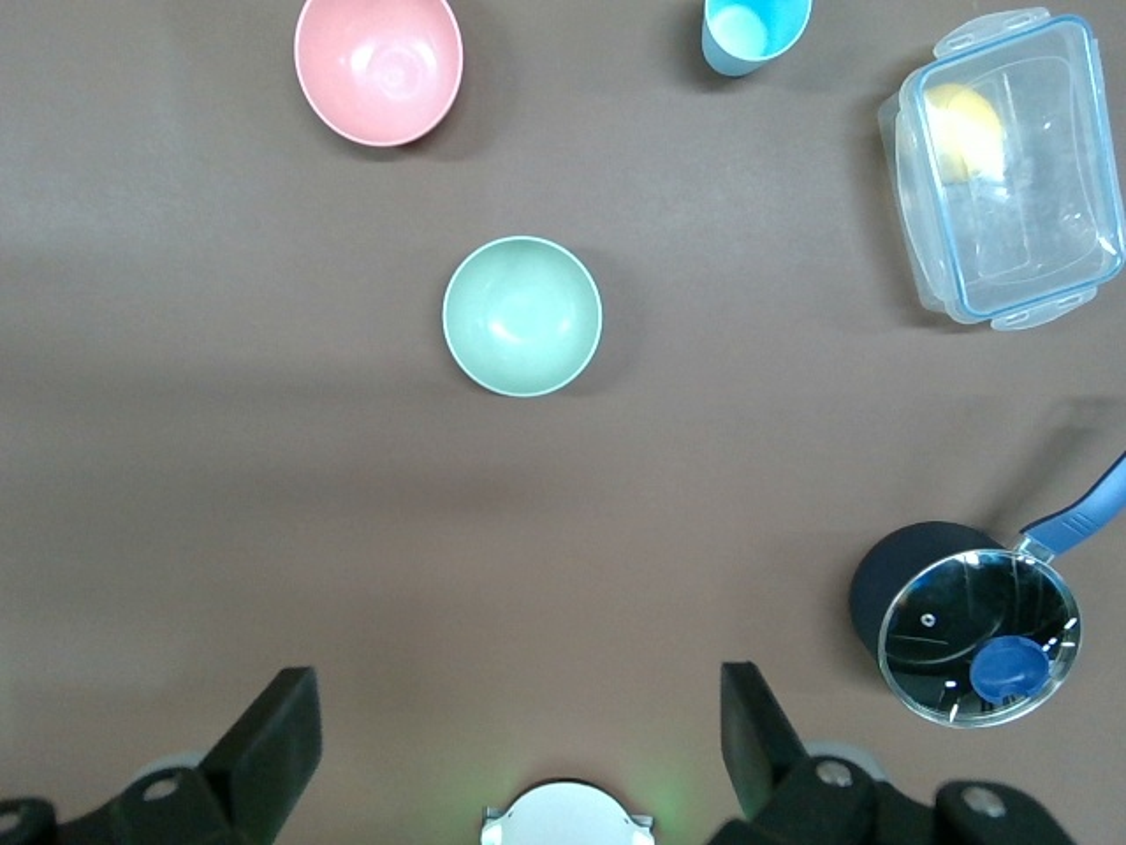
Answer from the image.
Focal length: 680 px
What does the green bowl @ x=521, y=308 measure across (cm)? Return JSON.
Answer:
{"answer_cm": 13.6}
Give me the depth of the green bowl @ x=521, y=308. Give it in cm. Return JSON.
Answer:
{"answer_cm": 61.7}
